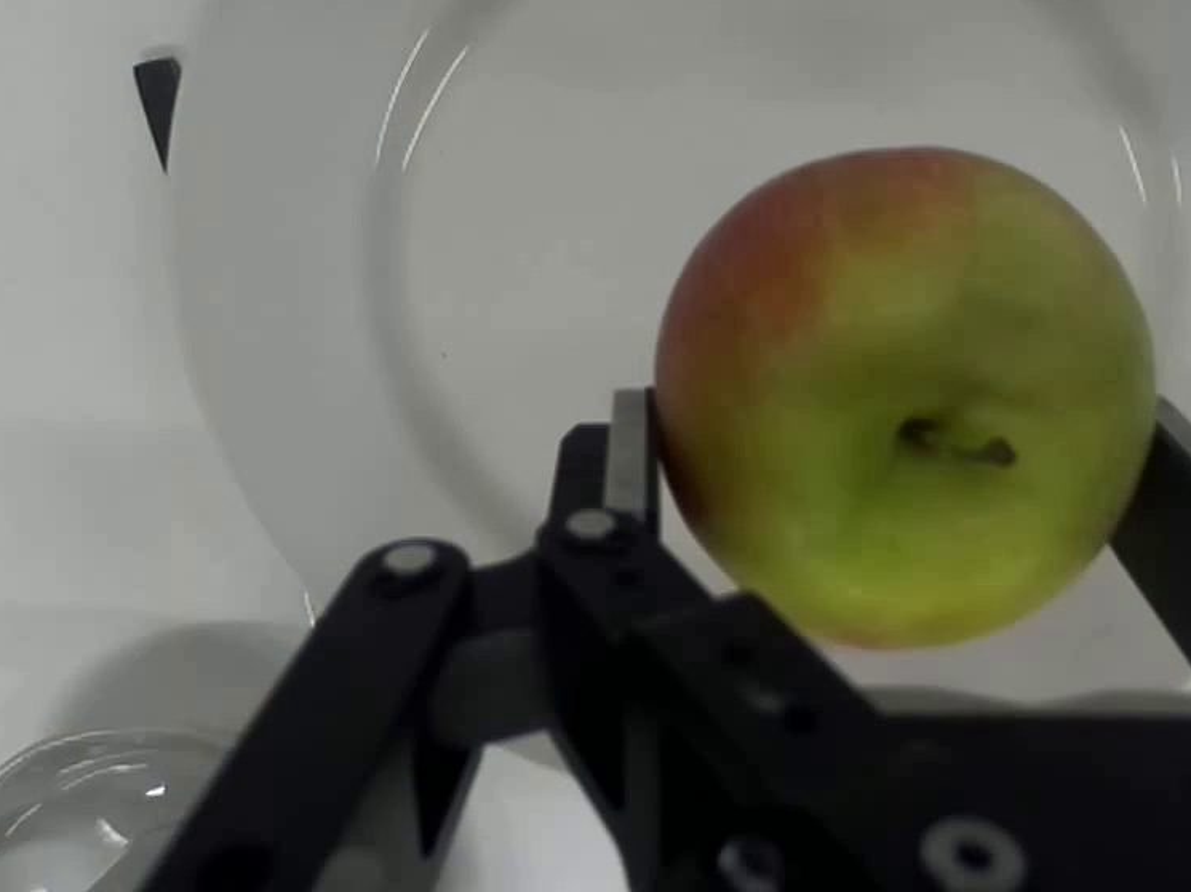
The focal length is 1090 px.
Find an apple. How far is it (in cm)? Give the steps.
Location: (905, 382)
Edge pixels: (882, 151), (931, 645)
Span in the image = √((931 - 882)² + (645 - 151)²) = 496 px
True span ≈ 6.5 cm
Depth = focal length × true span / span in the image = 1090 × 6.5 / 496 = 14.3 cm
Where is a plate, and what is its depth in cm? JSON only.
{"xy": [293, 221], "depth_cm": 24.6}
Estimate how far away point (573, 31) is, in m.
0.24
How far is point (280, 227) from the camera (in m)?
0.25
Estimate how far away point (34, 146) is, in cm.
26.5
